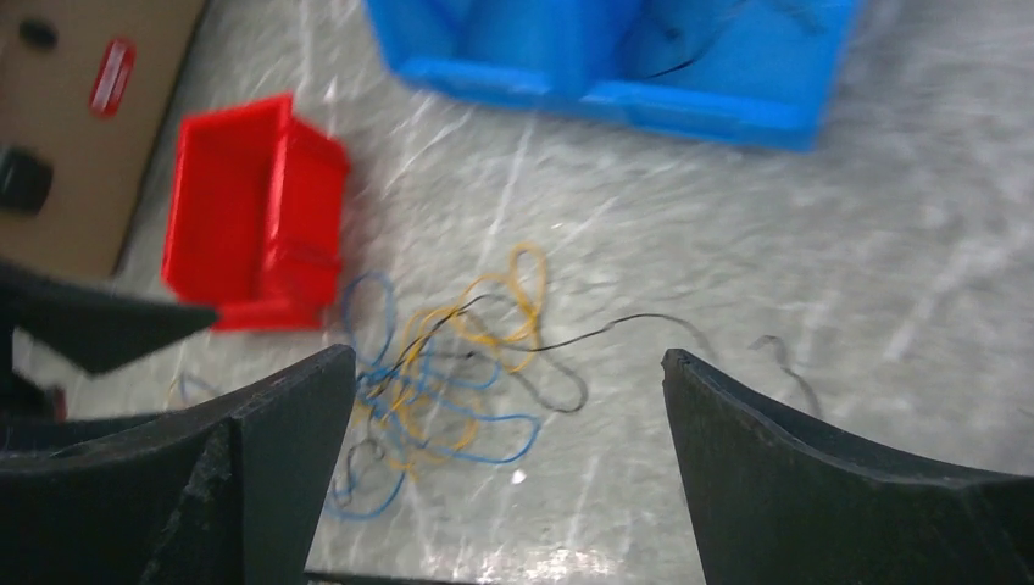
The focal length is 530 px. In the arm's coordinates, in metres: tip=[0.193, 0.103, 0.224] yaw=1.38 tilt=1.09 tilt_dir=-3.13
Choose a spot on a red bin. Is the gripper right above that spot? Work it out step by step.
Red bin: at (253, 256)
Spot straight below the gripper: (641, 373)
Error right in the picture ~ -0.353 m
Error up in the picture ~ 0.111 m
Picture right, in the arm's axes = (cos(yaw), sin(yaw)) = (cos(1.38), sin(1.38)) = (0.190, 0.982)
Picture up, in the arm's axes = (-sin(yaw), cos(yaw)) = (-0.982, 0.190)
Move = error right * picture right + error up * picture up = -0.353 * (0.190, 0.982) + 0.111 * (-0.982, 0.190) = (-0.176, -0.326) m
Goal = tip + move = (0.193, 0.103) + (-0.176, -0.326) = (0.017, -0.223) m
Distance to move = sqrt((-0.176)**2 + (-0.326)**2) = 0.370 m
Lined up (within 0.02 m)? 0.370 >= 0.02, so no
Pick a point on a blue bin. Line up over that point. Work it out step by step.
Blue bin: at (712, 70)
Spot straight below the gripper: (641, 373)
Error right in the picture ~ 0.059 m
Error up in the picture ~ 0.207 m
Picture right, in the arm's axes = (cos(yaw), sin(yaw)) = (cos(1.38), sin(1.38)) = (0.190, 0.982)
Picture up, in the arm's axes = (-sin(yaw), cos(yaw)) = (-0.982, 0.190)
Move = error right * picture right + error up * picture up = 0.059 * (0.190, 0.982) + 0.207 * (-0.982, 0.190) = (-0.192, 0.097) m
Goal = tip + move = (0.193, 0.103) + (-0.192, 0.097) = (0.001, 0.200) m
Distance to move = sqrt((-0.192)**2 + 0.097**2) = 0.215 m
Lined up to begin with (within 0.02 m)? 0.215 >= 0.02, so no
